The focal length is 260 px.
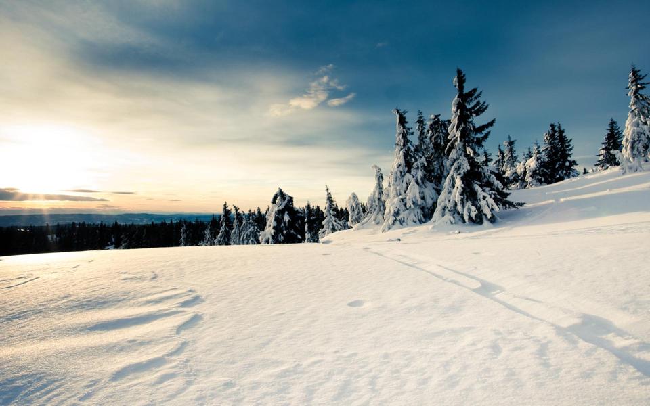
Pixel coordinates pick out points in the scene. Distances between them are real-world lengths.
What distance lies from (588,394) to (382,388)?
6.04 feet

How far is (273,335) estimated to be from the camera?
12.3 feet

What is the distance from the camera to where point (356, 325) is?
3.95m

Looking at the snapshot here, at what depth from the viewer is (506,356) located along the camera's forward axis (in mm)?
2977

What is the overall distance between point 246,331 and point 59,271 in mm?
8048

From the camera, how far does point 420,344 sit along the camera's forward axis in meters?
3.35

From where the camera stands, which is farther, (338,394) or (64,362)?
(64,362)

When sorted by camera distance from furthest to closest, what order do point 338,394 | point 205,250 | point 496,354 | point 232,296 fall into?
1. point 205,250
2. point 232,296
3. point 496,354
4. point 338,394

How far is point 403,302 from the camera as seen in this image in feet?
15.6

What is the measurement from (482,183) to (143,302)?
2166 cm

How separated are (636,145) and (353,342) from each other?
39867 mm

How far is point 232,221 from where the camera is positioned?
180 feet

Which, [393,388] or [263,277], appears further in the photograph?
[263,277]

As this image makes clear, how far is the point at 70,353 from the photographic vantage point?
11.0 ft

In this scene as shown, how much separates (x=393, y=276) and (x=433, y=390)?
4.03 m

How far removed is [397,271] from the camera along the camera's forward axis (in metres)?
7.02

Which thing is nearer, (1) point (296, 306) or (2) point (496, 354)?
(2) point (496, 354)

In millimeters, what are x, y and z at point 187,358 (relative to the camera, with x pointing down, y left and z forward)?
(1934, 1706, 3229)

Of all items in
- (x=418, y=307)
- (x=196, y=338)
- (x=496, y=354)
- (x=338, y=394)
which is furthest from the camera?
(x=418, y=307)

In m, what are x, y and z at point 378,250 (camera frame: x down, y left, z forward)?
(2.02, -2.31, 11.12)

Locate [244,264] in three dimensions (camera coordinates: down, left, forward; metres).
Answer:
(2.01, 2.60, 8.40)

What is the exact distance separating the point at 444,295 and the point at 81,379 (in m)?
5.41

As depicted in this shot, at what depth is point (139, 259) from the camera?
9.62 meters
